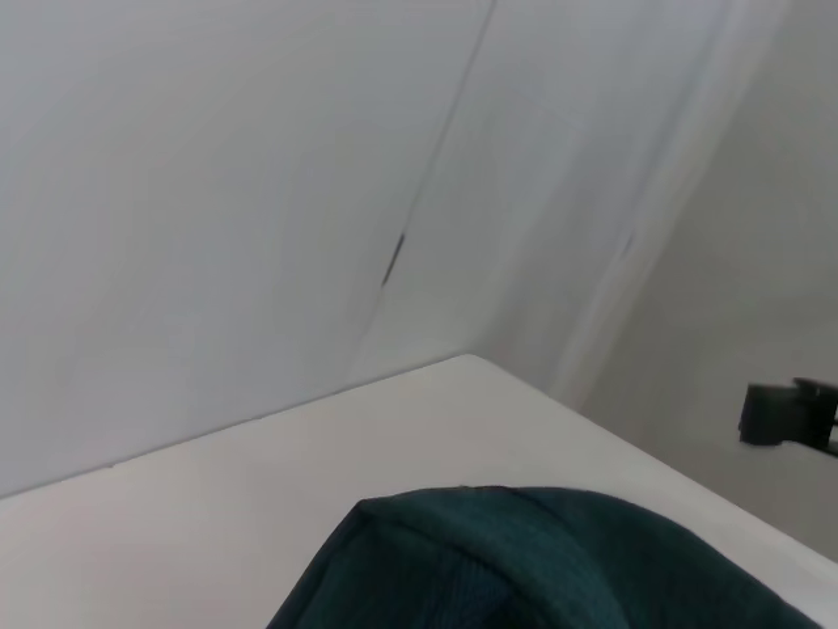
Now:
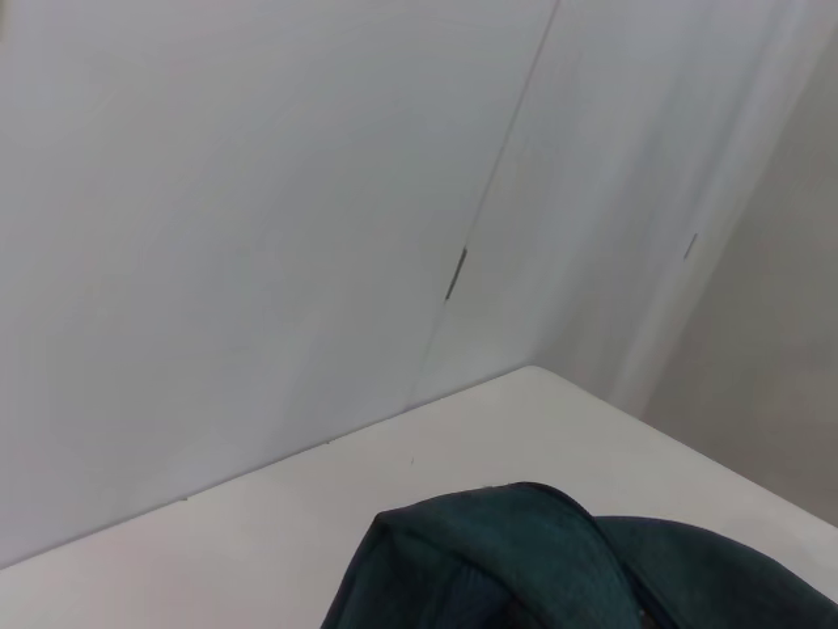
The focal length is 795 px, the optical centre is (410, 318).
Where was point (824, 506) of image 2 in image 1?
[748, 502]
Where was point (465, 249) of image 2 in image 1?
[403, 235]
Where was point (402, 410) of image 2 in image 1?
[336, 391]
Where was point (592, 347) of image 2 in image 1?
[530, 340]
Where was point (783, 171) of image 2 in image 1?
[722, 177]
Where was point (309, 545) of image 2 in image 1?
[233, 516]
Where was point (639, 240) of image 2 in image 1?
[578, 237]
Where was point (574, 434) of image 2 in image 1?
[504, 421]
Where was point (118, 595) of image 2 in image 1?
[37, 556]
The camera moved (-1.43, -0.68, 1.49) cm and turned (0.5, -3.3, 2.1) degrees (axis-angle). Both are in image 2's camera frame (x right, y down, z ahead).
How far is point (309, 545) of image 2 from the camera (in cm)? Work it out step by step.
In image 1: (233, 516)
Lens distortion: small
Corrected for the turn = (233, 516) rotated by (-0.5, 3.3, -2.1) degrees = (288, 527)
Disparity in x = 288 − 309 = -21 px
Pixels from centre = 288 − 410 = -122 px
Depth = (focal length × move right − pixels from centre × move ahead) ÷ disparity = (795 × (-1.43) − (-122) × 1.49) ÷ (-21) = (-1136.85 − (-181.78)) ÷ (-21) = -955.07 ÷ (-21) = 45.5 cm
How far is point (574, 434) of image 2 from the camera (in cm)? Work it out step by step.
In image 1: (504, 421)
Lens distortion: small
Corrected for the turn = (504, 421) rotated by (-0.5, 3.3, -2.1) degrees = (555, 425)
Disparity in x = 555 − 574 = -19 px
Pixels from centre = 555 − 410 = 145 px
Depth = (focal length × move right − pixels from centre × move ahead) ÷ disparity = (795 × (-1.43) − 145 × 1.49) ÷ (-19) = (-1136.85 − 216.05) ÷ (-19) = -1352.9 ÷ (-19) = 71.2 cm
